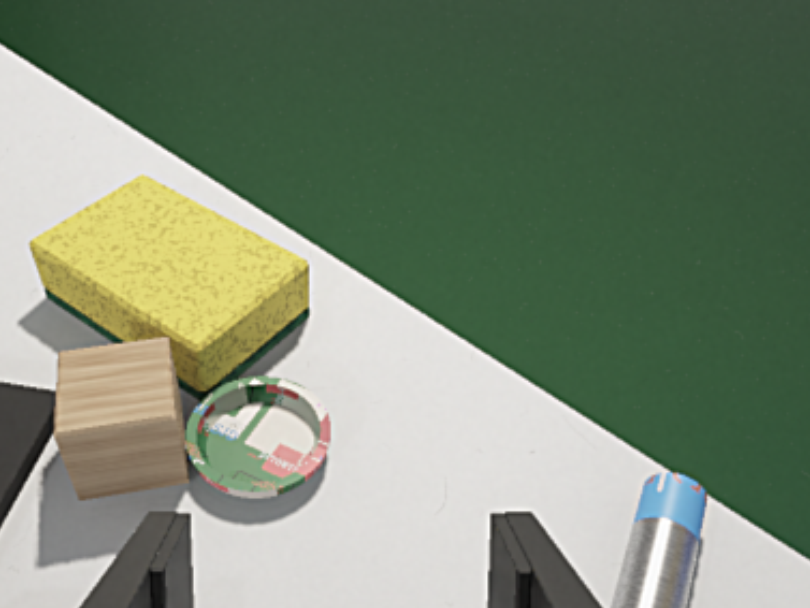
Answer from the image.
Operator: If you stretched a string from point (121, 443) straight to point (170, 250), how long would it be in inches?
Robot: 3.9
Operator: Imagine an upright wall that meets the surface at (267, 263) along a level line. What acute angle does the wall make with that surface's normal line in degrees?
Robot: 0
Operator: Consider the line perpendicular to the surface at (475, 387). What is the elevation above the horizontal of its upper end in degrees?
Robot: 90
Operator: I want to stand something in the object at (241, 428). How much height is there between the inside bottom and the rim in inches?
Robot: 0.3
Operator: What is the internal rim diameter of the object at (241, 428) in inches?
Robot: 1.8
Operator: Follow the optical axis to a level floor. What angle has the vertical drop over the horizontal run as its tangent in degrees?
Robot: 43
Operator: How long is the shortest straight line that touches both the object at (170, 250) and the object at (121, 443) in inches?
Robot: 0.2
